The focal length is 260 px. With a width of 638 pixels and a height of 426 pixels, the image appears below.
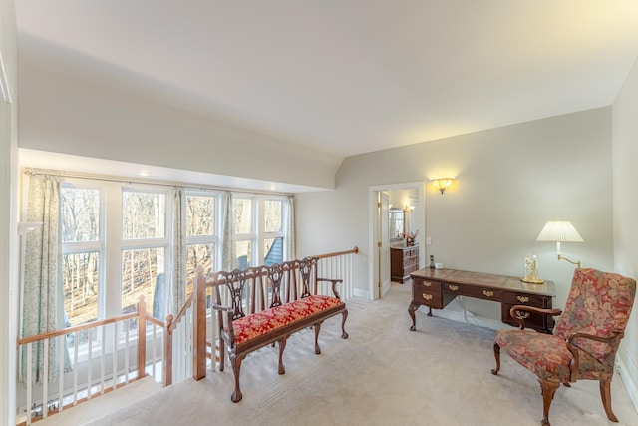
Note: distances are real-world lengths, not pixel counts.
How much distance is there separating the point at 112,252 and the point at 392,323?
4.17 meters

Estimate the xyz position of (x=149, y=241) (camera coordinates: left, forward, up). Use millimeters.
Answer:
(2705, 4199, -460)

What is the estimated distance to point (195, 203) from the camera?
482cm

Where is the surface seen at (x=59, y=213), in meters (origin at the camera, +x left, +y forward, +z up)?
(3.28, 3.33, 0.00)

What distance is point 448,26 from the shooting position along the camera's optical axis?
167cm

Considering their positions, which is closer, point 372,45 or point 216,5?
point 216,5

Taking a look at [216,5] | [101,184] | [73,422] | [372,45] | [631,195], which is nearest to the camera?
[216,5]

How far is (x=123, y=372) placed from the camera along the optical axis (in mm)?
3686

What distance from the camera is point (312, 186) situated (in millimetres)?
4895

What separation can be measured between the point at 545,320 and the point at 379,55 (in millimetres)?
2892

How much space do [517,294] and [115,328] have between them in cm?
468

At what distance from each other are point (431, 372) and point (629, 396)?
61.0 inches

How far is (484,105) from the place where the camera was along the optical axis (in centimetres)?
284

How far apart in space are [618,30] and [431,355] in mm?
3102

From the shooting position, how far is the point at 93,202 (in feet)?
12.2

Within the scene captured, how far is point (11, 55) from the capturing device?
139 cm

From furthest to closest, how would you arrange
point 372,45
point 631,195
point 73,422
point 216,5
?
point 73,422
point 631,195
point 372,45
point 216,5

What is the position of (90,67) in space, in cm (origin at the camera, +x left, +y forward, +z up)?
(182, 209, 115)

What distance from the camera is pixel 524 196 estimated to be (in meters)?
3.38

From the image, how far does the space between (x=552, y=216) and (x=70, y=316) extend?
6339 millimetres

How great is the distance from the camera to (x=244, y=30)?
5.58 ft

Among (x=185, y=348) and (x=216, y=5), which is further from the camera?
(x=185, y=348)

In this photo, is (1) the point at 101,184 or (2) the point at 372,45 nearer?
(2) the point at 372,45
